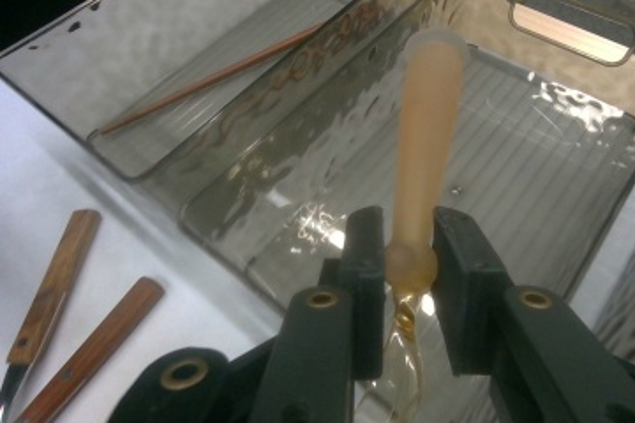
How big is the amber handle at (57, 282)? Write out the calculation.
Real size ≈ 9.6 cm
Edges: (20, 364), (90, 210)
Size in pixels = √((90 − 20)² + (364 − 210)²) = 169 px
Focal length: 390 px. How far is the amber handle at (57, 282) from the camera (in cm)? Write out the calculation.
Distance from the camera = focal length × real size ÷ size in pixels = 390 × 9.6 ÷ 169 = 22.2 cm
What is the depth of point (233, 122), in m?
0.204
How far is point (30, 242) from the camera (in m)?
0.256
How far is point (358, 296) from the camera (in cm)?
7.1
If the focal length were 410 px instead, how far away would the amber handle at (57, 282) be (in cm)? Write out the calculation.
Distance from the camera = focal length × real size ÷ size in pixels = 410 × 9.6 ÷ 169 = 23.3 cm
